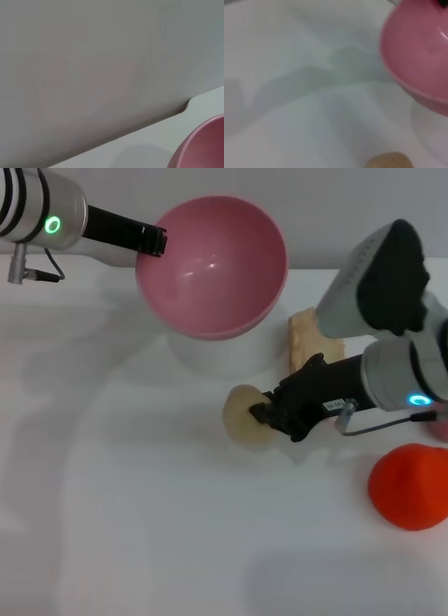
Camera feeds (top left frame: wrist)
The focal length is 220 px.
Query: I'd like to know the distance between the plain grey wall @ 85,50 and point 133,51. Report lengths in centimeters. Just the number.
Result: 7.3
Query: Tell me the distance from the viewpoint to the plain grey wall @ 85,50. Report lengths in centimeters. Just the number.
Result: 25.4
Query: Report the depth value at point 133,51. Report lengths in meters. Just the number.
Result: 0.296
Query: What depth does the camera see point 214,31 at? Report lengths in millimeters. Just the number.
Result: 361
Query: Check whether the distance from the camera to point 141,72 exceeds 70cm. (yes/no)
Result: no
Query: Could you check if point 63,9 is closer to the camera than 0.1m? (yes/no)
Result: no
